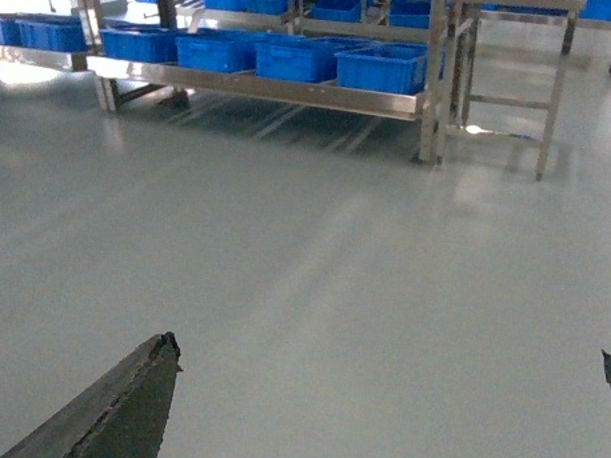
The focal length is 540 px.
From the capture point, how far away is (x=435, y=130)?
2.48 m

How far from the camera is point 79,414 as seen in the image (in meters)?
0.08

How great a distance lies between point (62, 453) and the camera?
0.07m

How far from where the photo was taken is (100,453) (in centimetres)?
7.5

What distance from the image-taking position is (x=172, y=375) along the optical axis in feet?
0.34

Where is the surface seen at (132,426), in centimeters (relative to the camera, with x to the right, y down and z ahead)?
(-2.6, 3.0, 8.2)

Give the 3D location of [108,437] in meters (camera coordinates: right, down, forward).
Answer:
(-0.027, 0.029, 0.076)

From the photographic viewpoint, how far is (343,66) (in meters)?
2.36

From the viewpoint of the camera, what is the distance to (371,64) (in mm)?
2295

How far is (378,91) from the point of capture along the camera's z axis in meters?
2.34

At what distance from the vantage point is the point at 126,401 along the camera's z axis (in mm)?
81
